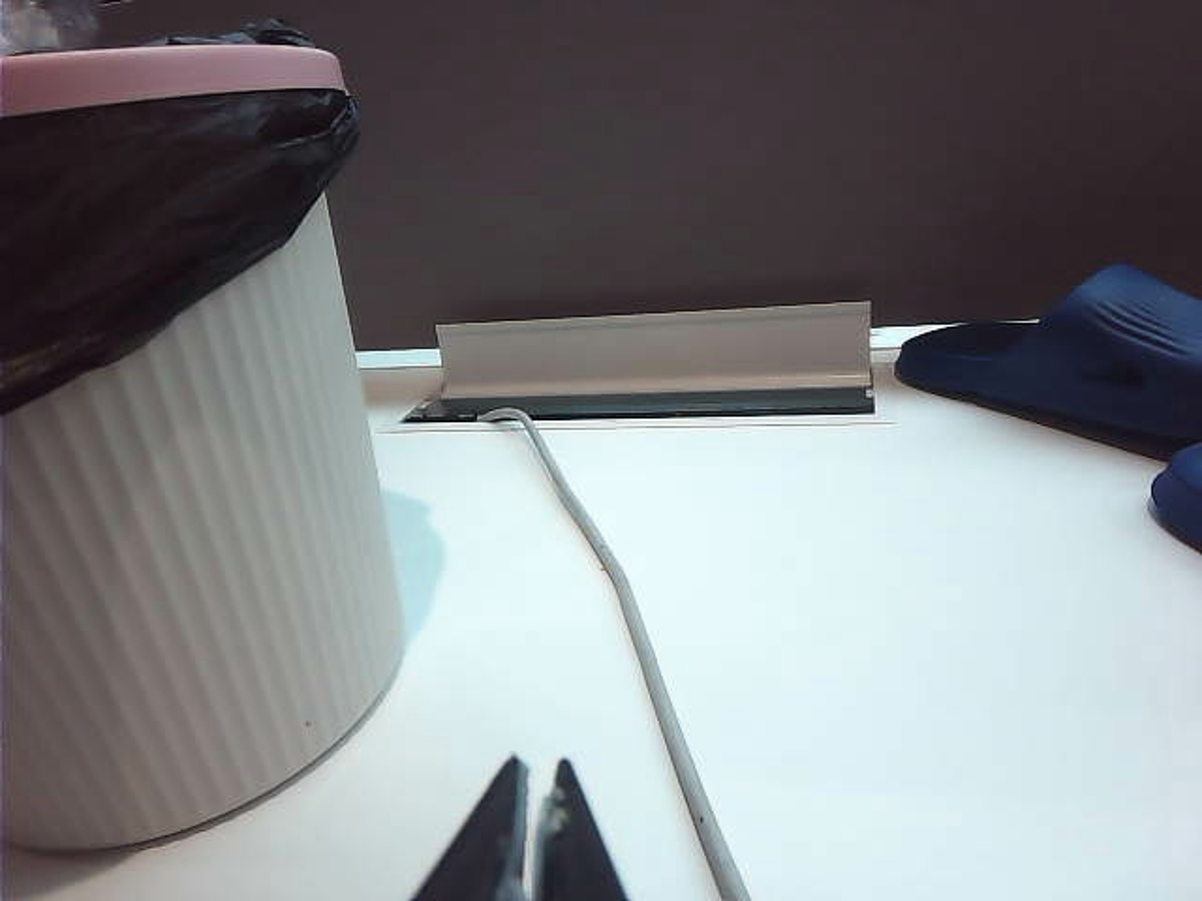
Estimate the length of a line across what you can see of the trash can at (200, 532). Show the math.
Physical size ≈ 27.1 cm
Endpoints: (191, 45), (206, 822)
Size in the image = sqrt((206 - 191)^2 + (822 - 45)^2) = 777 px
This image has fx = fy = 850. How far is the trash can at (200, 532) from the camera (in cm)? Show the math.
Depth = focal length * physical size / size in the image = 850 * 27.1 / 777 = 29.6 cm
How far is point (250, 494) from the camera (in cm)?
30.3
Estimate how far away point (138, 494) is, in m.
0.27
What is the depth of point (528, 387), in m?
0.75
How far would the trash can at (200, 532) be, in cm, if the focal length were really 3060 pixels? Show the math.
Depth = focal length * physical size / size in the image = 3060 * 27.1 / 777 = 106.7 cm
